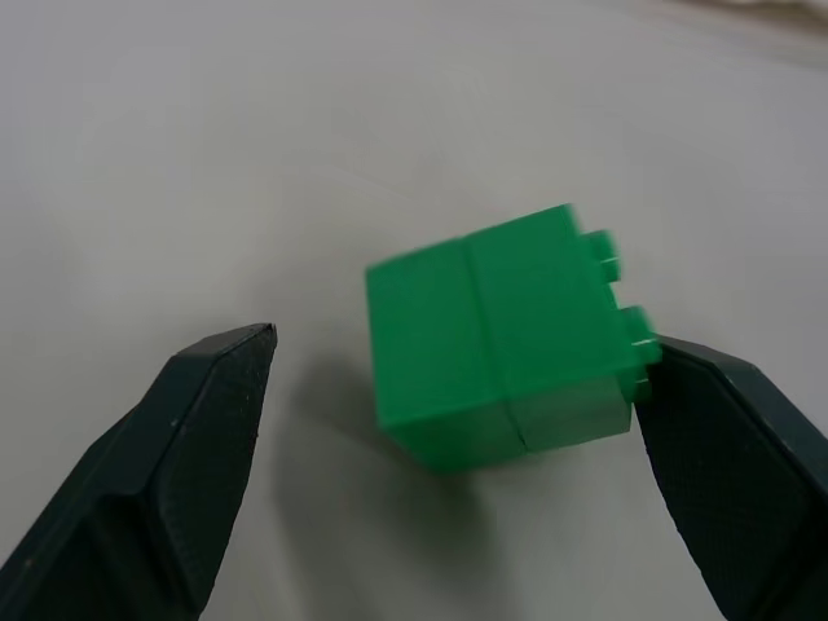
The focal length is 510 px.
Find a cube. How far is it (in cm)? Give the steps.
Position in the image: (506, 333)
Edges: (374, 373), (640, 307)
Size in pixels = √((640 - 374)² + (373 - 307)²) = 274 px
Actual size ≈ 4.4 cm
Distance from the camera = focal length × actual size / size in pixels = 510 × 4.4 / 274 = 8.2 cm
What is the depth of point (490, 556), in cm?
9.3
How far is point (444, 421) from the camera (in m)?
0.08
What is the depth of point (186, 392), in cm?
6.7
